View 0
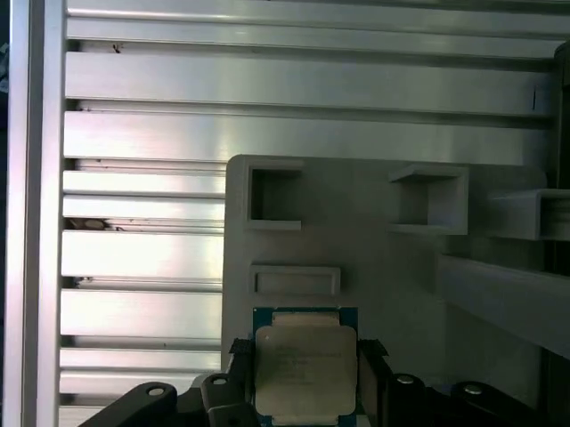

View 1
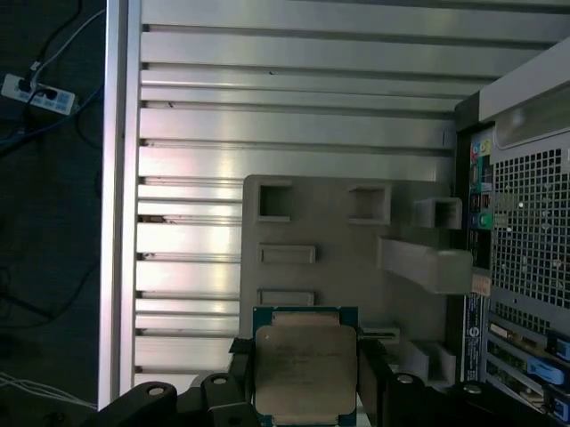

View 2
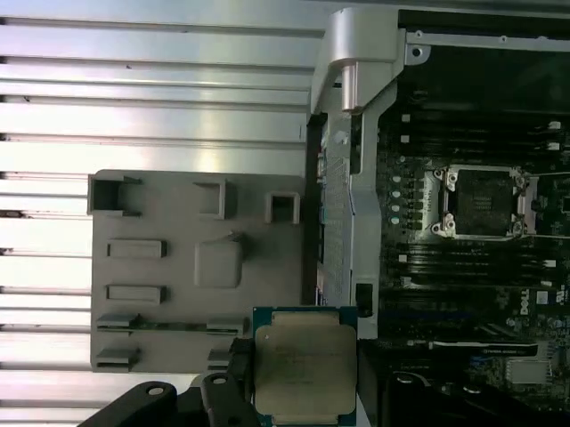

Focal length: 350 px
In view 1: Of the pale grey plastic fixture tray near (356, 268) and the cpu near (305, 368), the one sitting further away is the pale grey plastic fixture tray.
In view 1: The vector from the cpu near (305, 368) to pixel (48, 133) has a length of 129 centimetres.
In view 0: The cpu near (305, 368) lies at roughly 14 centimetres from the camera.
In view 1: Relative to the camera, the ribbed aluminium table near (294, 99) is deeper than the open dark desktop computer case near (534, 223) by 10 centimetres.
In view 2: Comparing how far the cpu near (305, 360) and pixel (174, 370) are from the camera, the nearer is the cpu near (305, 360).
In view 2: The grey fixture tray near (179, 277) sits 36 centimetres from the camera.
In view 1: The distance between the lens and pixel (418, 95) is 37 centimetres.
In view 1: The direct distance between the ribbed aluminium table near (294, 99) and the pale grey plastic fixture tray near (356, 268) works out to 19 centimetres.
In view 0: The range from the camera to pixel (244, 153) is 23 centimetres.
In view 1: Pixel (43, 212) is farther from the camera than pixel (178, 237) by 77 centimetres.
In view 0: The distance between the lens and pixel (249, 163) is 19 centimetres.
